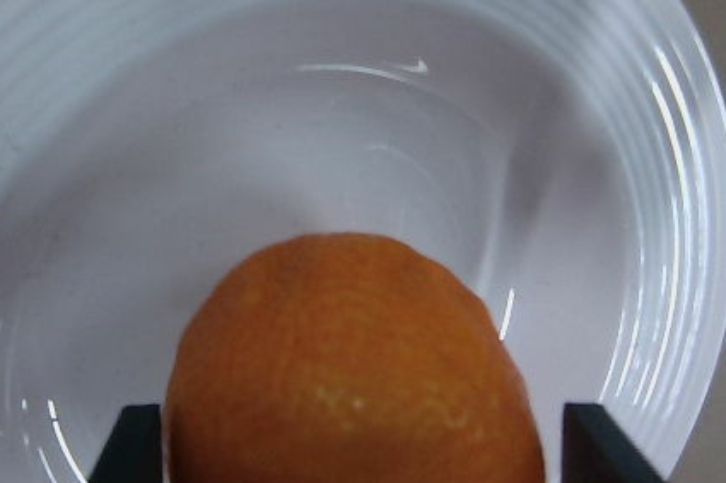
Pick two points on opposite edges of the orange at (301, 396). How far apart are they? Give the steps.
Physical size: about 6.7 cm
Endpoints: (168, 396), (526, 396)
Size in the image = 526 - 168 = 358 px
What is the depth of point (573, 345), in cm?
20.9
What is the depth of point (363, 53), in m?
0.164
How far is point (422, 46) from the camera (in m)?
0.166
